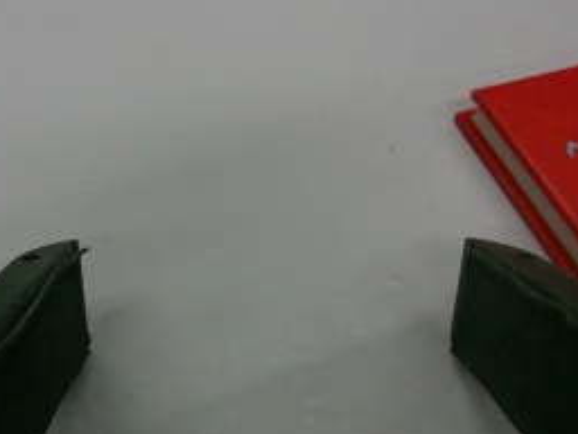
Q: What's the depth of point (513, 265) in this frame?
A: 7.9 cm
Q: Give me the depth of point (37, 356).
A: 6.7 cm
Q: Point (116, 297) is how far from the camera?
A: 10.4 cm
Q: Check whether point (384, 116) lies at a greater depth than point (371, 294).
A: yes
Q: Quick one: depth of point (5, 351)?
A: 5.9 cm
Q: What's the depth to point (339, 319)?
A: 10.7 cm
